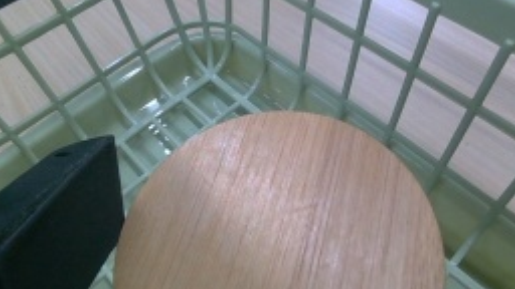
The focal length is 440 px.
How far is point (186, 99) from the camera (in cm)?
27.4
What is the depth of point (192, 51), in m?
0.28
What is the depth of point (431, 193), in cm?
22.5
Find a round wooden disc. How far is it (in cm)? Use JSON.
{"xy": [278, 269], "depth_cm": 8.7}
